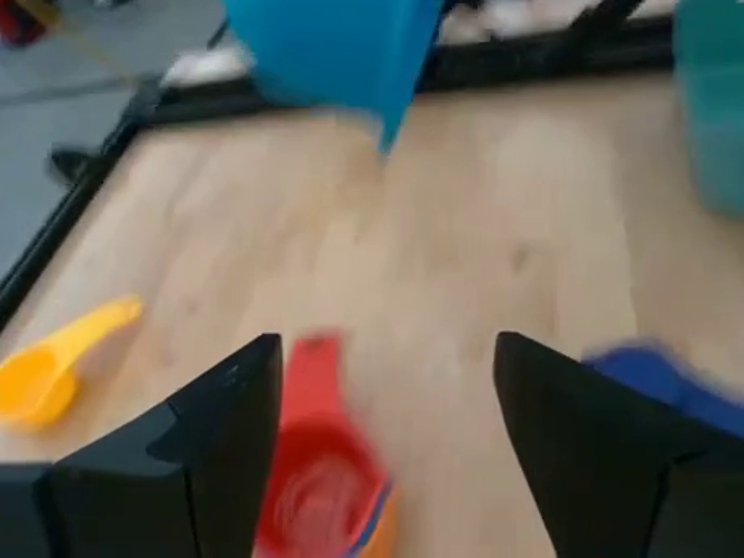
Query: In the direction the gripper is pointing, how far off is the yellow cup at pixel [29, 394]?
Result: 10.0 inches
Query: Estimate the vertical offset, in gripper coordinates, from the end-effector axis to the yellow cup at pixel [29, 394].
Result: down 6.9 inches
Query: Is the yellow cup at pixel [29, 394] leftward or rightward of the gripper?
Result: left
